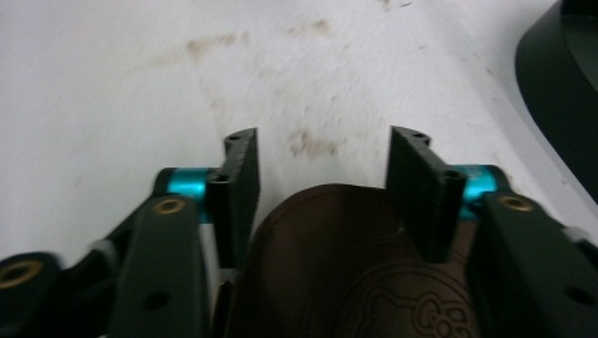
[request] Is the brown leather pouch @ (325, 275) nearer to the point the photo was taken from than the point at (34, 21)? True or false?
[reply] True
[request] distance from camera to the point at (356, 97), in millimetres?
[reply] 151mm
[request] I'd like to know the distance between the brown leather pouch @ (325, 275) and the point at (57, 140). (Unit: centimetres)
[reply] 11.3cm
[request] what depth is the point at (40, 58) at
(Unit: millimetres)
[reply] 132mm
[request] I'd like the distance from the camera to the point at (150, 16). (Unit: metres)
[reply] 0.153m
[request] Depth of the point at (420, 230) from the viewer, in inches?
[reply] 3.4in
